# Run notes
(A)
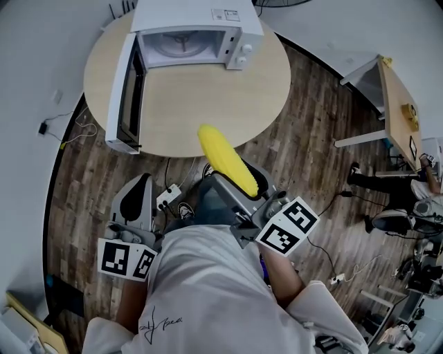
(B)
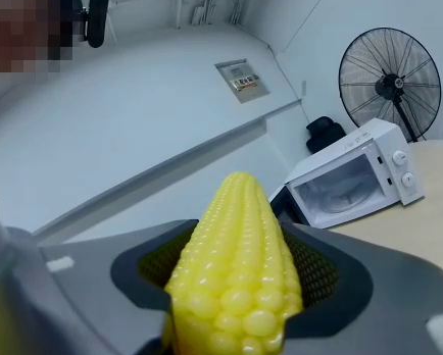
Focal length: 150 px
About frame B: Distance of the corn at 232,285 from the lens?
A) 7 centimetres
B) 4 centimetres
A) 7 centimetres
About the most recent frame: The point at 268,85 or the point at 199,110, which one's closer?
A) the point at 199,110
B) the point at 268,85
A) the point at 199,110
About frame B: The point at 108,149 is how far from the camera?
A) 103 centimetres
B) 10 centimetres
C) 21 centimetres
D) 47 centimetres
A) 103 centimetres
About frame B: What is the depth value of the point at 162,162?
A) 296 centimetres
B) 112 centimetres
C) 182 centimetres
B) 112 centimetres
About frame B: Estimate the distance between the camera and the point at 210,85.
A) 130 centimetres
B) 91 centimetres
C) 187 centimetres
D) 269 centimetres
A) 130 centimetres
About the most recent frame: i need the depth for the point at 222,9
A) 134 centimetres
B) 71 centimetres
A) 134 centimetres
